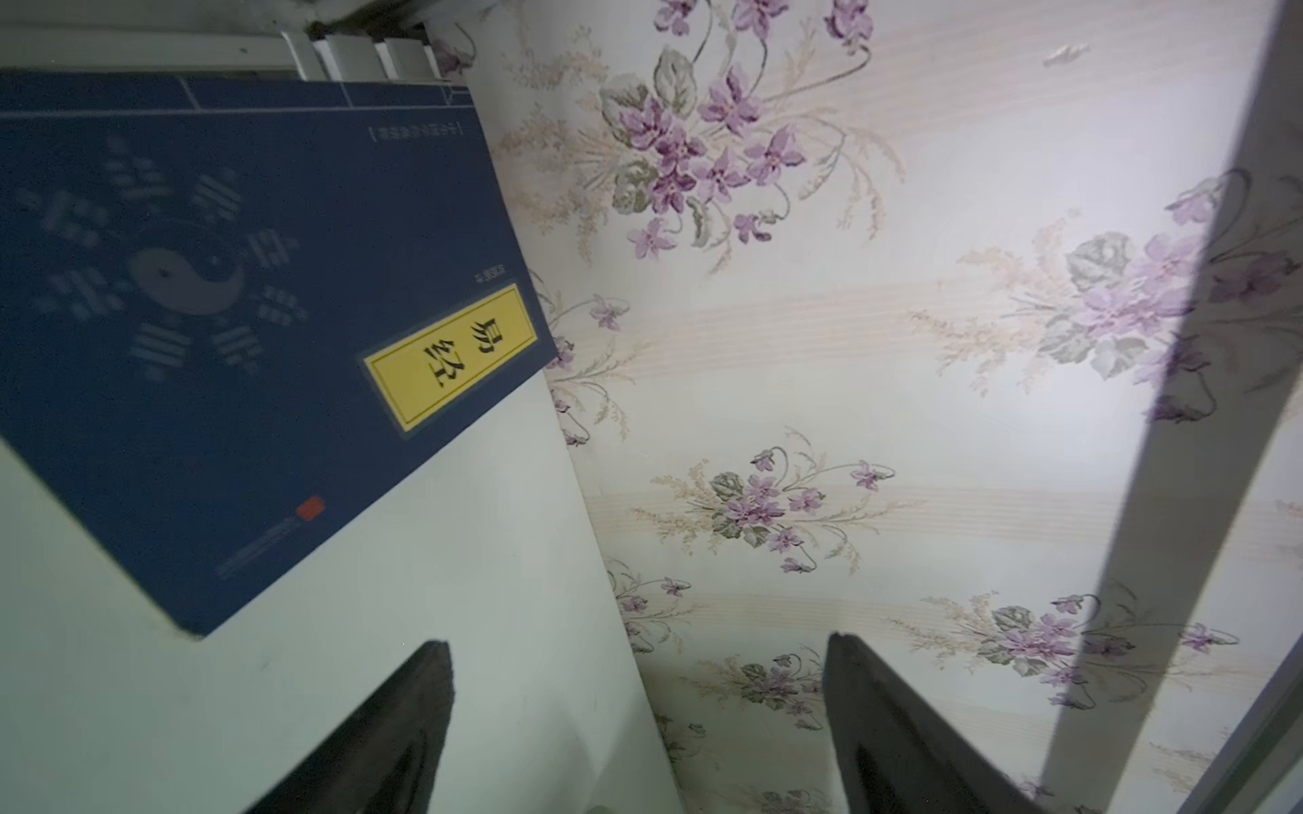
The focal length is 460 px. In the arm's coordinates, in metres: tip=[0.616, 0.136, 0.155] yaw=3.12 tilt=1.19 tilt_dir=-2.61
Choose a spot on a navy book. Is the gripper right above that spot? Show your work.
Navy book: at (269, 306)
Going straight down, the gripper lands at: (298, 575)
Error right in the picture ≈ -0.007 m
Error up in the picture ≈ 0.082 m
Picture right, in the arm's axes = (cos(yaw), sin(yaw)) = (cos(3.12), sin(3.12)) = (-1.000, 0.022)
Picture up, in the arm's axes = (-sin(yaw), cos(yaw)) = (-0.022, -1.000)
Move = error right × picture right + error up × picture up = -0.007 × (-1.000, 0.022) + 0.082 × (-0.022, -1.000) = (0.005, -0.082) m
New position = tip + move = (0.616, 0.136) + (0.005, -0.082) = (0.621, 0.054) m
Distance to move = √(0.005² + (-0.082)²) = 0.082 m
Lined up (within 0.02 m)? 0.082 ≥ 0.02, so no
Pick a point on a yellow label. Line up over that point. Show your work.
Yellow label: at (459, 349)
Going straight down, the gripper lands at: (298, 575)
Error right in the picture ≈ 0.065 m
Error up in the picture ≈ 0.077 m
Picture right, in the arm's axes = (cos(yaw), sin(yaw)) = (cos(3.12), sin(3.12)) = (-1.000, 0.022)
Picture up, in the arm's axes = (-sin(yaw), cos(yaw)) = (-0.022, -1.000)
Move = error right × picture right + error up × picture up = 0.065 × (-1.000, 0.022) + 0.077 × (-0.022, -1.000) = (-0.067, -0.076) m
New position = tip + move = (0.616, 0.136) + (-0.067, -0.076) = (0.549, 0.060) m
Distance to move = √((-0.067)² + (-0.076)²) = 0.101 m
Lined up before the move (within 0.02 m)? 0.101 ≥ 0.02, so no
